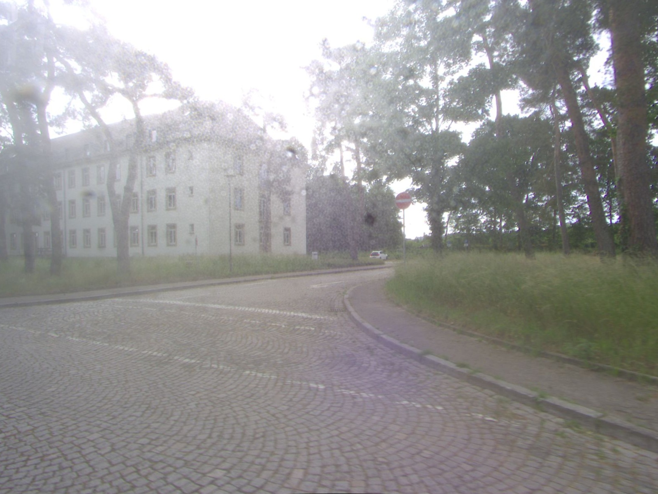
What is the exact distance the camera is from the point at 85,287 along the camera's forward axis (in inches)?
617

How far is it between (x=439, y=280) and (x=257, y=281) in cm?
1290

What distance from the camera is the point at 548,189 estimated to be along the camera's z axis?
41583 mm

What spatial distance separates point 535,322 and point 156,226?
137 ft

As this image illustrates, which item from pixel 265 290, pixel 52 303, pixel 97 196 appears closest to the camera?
pixel 52 303

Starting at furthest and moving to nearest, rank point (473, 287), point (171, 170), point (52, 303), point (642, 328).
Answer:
point (171, 170) > point (52, 303) > point (473, 287) > point (642, 328)

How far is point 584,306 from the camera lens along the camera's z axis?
566 centimetres

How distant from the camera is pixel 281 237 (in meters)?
48.4

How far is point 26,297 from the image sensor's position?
13533 millimetres

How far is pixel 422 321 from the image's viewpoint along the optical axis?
27.5 ft

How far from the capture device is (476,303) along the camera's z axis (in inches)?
308

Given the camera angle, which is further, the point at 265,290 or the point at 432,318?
the point at 265,290

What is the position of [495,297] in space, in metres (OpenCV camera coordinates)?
(3.11, 0.91, 7.46)

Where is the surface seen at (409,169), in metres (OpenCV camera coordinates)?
(3.51, -3.23, 17.61)

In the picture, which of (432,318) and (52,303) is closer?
(432,318)

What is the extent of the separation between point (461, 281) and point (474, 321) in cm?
87

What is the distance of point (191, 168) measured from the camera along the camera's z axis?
39.9 metres

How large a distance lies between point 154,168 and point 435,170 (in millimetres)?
34323

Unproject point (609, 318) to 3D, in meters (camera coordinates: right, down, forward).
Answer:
(3.88, 0.95, 5.50)

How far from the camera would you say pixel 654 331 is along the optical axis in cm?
491

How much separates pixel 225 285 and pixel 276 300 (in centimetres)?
615

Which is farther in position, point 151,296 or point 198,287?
point 198,287

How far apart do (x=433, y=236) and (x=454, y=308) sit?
35.6 ft
